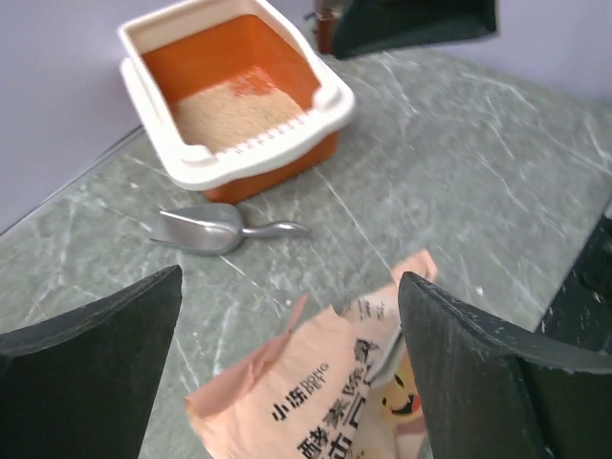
I'd like the distance from the camera to the bag near x=292, y=401.
=> 11.7 inches
fingertips—the grey metal scoop near x=207, y=229 distance?
=> 17.4 inches
